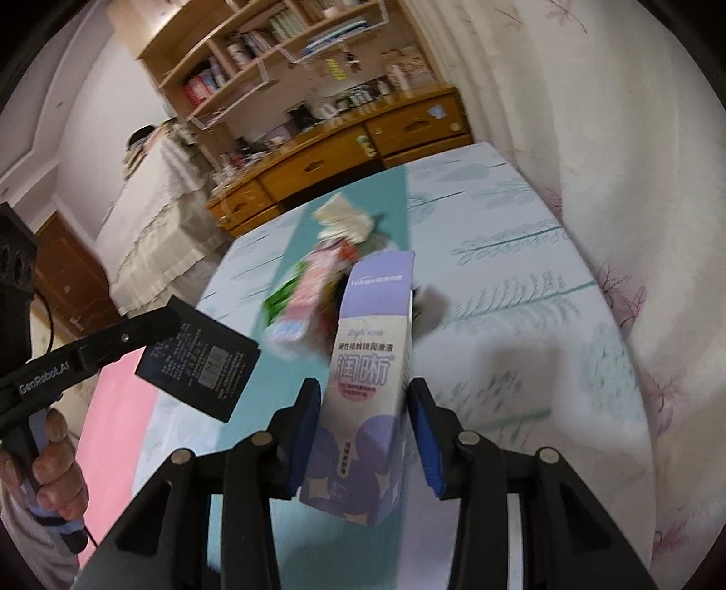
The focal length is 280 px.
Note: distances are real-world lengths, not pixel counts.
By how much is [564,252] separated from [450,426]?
0.780 feet

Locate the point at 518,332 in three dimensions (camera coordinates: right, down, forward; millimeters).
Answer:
(124, 16, 198)

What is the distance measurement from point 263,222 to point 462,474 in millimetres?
1262

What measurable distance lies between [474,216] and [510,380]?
0.691ft

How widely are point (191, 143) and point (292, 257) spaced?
1.207 m

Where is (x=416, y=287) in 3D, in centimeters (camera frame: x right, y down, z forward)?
(5.3, -2.5, 27.7)

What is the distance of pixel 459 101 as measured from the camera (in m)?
0.682

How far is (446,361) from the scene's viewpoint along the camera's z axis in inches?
8.42

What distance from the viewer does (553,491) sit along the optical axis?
0.047m

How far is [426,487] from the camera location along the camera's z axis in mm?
159

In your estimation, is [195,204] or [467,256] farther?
[195,204]

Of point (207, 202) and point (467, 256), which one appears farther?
point (207, 202)

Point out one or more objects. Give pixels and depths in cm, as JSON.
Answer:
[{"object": "thin dark blue packet", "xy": [199, 363], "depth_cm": 14.8}]

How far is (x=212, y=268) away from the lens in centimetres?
126.1

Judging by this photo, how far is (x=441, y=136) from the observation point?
0.795 meters

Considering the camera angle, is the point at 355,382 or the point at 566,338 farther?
the point at 566,338

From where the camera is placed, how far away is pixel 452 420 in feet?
0.275

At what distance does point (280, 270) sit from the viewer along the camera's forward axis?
1.411 feet
